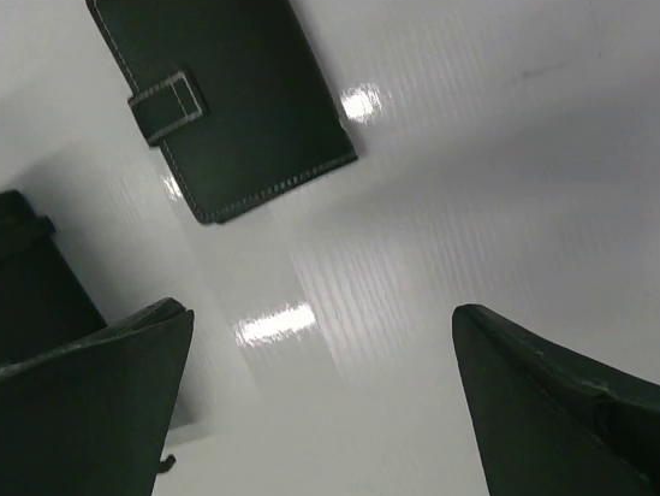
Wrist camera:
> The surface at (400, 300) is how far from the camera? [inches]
~9.3 in
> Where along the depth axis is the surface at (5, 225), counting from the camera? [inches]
~9.1 in
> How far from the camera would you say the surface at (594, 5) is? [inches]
~7.3 in
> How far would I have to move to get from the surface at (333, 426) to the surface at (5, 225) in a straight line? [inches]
~7.9 in
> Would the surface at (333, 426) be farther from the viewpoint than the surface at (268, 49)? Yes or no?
yes
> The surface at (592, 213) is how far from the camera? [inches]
~8.2 in
